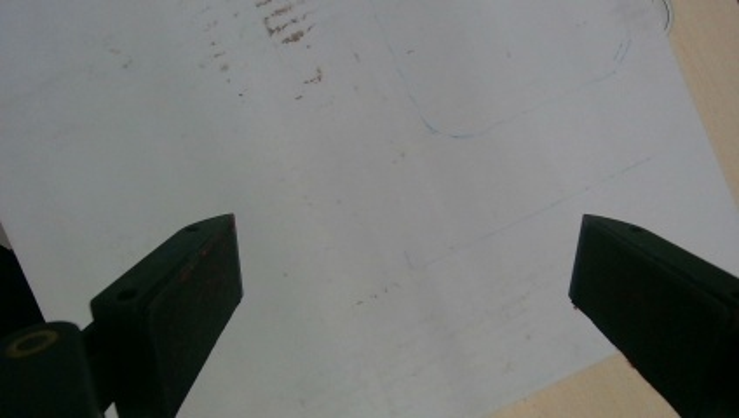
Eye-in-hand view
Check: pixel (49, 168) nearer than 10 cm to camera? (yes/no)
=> No
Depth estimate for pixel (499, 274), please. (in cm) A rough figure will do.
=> About 28 cm
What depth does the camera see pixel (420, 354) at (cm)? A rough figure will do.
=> About 28 cm
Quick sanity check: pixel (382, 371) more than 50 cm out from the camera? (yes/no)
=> No
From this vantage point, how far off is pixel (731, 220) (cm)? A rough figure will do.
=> About 29 cm
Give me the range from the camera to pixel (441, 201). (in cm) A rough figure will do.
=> About 28 cm
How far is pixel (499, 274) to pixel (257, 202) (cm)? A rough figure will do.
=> About 19 cm
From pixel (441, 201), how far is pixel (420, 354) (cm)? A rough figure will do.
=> About 11 cm
